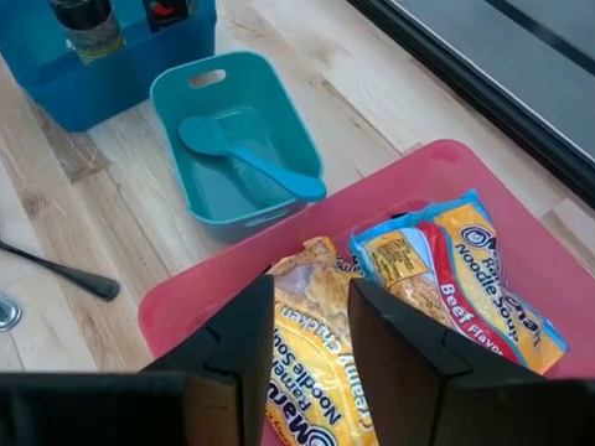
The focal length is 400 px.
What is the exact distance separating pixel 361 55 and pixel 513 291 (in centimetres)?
28.0

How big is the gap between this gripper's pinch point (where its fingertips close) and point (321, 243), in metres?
0.180

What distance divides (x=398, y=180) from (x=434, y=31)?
222 mm

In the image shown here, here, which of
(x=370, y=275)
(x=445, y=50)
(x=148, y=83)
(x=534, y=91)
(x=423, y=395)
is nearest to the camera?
(x=423, y=395)

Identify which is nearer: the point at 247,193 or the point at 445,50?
the point at 247,193

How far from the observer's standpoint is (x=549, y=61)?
174.9 centimetres

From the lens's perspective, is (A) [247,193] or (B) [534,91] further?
(B) [534,91]

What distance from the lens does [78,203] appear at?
0.339 meters

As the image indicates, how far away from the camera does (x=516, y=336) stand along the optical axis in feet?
0.837

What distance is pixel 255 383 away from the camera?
0.074m

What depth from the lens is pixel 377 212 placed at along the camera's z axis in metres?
0.311

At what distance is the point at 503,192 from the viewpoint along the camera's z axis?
288mm

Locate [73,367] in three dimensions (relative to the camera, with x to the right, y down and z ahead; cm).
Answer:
(-16.2, 10.5, 28.0)

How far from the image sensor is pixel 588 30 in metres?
1.841

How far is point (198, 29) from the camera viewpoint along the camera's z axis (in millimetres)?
371

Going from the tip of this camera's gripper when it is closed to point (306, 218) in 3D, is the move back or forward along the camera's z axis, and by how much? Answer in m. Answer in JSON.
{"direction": "forward", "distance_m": 0.168}

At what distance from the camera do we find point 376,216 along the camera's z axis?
1.022ft

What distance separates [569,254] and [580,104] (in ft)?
5.701

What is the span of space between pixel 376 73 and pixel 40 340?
38.8cm

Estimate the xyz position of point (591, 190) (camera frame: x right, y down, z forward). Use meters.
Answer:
(0.250, -0.028, 0.354)

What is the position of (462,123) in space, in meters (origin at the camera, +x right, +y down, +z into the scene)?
(0.159, -0.096, 0.397)

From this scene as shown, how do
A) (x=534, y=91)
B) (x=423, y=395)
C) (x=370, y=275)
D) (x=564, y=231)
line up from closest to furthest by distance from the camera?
(x=423, y=395) → (x=370, y=275) → (x=564, y=231) → (x=534, y=91)

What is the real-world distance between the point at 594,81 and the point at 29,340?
210.5 centimetres

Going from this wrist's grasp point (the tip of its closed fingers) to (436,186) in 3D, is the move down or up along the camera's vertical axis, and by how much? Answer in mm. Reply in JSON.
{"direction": "up", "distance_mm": 48}

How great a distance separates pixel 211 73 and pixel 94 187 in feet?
0.499

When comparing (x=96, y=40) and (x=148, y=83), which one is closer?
(x=96, y=40)

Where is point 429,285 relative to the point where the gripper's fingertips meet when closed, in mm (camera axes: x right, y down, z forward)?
(79, 21, 152)
